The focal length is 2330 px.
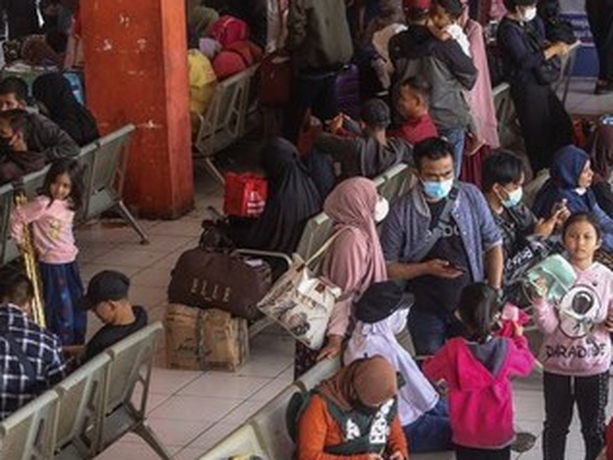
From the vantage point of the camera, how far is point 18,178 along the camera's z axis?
14.2 m

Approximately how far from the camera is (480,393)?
401 inches

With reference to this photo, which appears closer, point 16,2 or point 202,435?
point 202,435

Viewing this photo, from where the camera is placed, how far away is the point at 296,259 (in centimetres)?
1188

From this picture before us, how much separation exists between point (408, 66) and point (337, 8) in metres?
1.99

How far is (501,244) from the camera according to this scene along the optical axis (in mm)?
12094

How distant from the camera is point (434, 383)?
1087 cm

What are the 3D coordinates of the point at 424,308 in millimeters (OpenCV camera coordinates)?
(605, 402, 11975)

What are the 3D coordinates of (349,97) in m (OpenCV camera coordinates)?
(0.31, -0.96, 16.96)

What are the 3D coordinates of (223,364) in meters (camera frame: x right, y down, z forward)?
(-0.47, 0.75, 13.12)

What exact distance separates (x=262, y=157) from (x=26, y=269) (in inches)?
59.0

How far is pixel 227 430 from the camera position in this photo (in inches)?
482

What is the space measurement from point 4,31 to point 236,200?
9.05m

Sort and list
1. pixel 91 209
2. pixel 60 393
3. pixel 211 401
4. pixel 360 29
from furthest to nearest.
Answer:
pixel 360 29 > pixel 91 209 > pixel 211 401 > pixel 60 393

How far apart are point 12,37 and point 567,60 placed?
5825 mm

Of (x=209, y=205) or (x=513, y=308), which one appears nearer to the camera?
(x=513, y=308)

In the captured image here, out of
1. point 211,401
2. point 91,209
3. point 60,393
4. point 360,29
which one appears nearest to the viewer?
point 60,393

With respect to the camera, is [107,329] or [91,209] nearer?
[107,329]

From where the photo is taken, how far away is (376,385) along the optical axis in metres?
9.71

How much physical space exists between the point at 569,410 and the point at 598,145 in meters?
2.96

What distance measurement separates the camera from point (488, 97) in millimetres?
15912

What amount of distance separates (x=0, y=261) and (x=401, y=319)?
4.03 metres

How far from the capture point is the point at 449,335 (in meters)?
12.1
